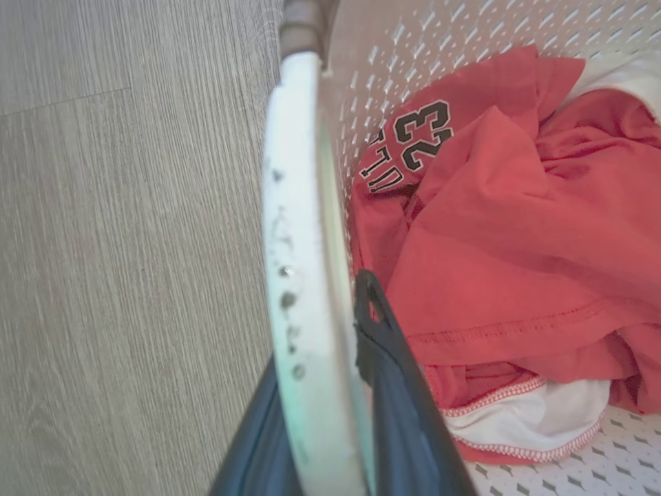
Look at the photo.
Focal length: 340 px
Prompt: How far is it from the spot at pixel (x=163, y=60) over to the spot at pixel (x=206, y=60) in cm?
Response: 3.2

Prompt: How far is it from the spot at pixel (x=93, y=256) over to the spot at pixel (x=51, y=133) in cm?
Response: 9.7

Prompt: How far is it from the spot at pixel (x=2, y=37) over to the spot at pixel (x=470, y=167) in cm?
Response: 35.2

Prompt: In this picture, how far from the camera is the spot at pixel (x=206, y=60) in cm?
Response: 24.6

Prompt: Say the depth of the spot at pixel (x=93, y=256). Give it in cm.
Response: 24.7

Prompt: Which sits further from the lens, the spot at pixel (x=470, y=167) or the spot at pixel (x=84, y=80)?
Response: spot at pixel (x=84, y=80)

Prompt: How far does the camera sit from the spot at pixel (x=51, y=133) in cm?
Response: 24.8

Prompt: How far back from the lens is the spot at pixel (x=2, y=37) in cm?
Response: 25.0

